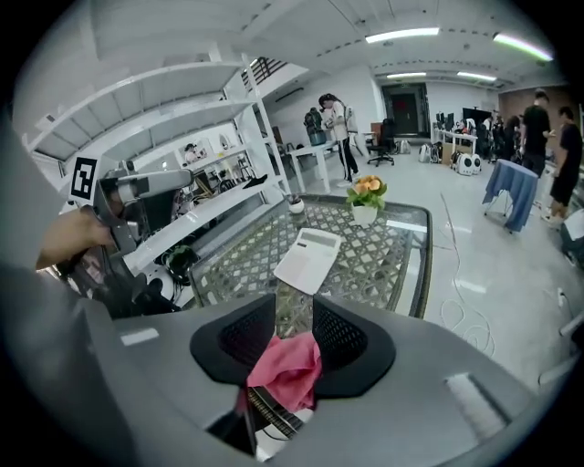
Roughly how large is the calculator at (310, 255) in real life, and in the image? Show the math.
Real span ≈ 15.5 cm
Endpoints: (292, 287), (325, 231)
Span in the image = √((325 - 292)² + (287 - 231)²) = 65 px
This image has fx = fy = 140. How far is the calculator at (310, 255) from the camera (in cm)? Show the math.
Distance from the camera = focal length · real span / span in the image = 140 · 15.5 / 65 = 33.4 cm
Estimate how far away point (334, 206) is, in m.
0.53
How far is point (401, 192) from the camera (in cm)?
160.5
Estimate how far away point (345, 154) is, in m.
1.99
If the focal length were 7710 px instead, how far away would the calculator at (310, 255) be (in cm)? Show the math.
Distance from the camera = focal length · real span / span in the image = 7710 · 15.5 / 65 = 1838.5 cm
